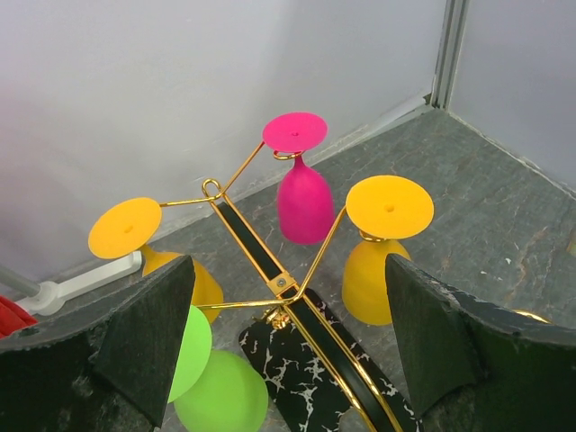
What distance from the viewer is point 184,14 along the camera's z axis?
1.558ft

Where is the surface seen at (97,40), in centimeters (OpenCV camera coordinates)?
(-25.4, -22.6, 45.0)

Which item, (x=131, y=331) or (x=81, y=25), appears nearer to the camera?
(x=131, y=331)

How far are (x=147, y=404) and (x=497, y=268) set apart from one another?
1.911 ft

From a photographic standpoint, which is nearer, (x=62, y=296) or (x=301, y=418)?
(x=301, y=418)

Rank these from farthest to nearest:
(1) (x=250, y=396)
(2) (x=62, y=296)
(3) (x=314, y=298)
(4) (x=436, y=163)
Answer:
(4) (x=436, y=163), (2) (x=62, y=296), (3) (x=314, y=298), (1) (x=250, y=396)

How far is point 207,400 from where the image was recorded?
29.4 centimetres

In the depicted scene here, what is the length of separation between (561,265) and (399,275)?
0.561m

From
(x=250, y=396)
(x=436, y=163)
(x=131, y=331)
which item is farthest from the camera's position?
(x=436, y=163)

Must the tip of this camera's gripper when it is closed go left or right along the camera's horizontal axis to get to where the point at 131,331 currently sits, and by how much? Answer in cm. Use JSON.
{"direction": "left", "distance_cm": 3.9}

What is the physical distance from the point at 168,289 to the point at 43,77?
48.3 cm

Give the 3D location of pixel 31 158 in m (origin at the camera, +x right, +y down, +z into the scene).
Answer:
(-0.383, -0.083, 0.508)

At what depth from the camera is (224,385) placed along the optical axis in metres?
0.303

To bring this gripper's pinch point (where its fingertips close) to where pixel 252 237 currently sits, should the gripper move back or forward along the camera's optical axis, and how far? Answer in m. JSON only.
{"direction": "forward", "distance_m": 0.174}

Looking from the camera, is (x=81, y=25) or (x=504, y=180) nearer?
(x=81, y=25)

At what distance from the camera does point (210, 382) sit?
295 mm

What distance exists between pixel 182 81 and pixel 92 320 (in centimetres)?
52.1

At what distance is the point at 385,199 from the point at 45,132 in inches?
18.94

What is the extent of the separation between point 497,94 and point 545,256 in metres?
0.355

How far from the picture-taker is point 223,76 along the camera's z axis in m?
0.556

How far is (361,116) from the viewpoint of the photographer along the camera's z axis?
0.770m

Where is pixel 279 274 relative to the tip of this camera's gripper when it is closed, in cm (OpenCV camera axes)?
(-0.9, 3.0, 14.1)

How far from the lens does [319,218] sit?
47.4cm

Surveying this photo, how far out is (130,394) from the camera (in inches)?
3.49

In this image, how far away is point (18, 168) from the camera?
510 mm

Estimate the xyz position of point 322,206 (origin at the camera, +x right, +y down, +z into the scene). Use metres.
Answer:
(0.039, -0.012, 0.470)

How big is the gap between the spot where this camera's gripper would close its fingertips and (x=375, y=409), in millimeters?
146
